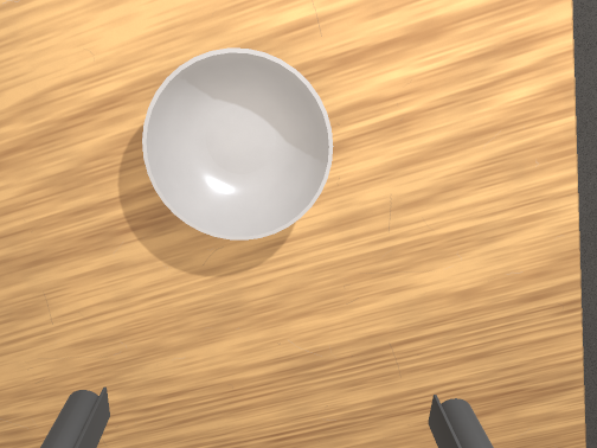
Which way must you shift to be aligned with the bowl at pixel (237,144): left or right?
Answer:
From what I can see, left.
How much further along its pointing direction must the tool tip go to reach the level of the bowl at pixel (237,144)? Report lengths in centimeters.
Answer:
About 30.3 centimeters along the axis.
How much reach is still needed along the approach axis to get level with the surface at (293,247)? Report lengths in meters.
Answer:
0.311 meters ahead.
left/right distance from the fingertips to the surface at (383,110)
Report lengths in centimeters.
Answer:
From here, 9.1 centimeters right.
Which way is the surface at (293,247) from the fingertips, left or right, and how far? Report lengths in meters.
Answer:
Should be 0.022 meters right.
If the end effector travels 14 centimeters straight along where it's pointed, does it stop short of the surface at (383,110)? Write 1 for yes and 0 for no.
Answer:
1
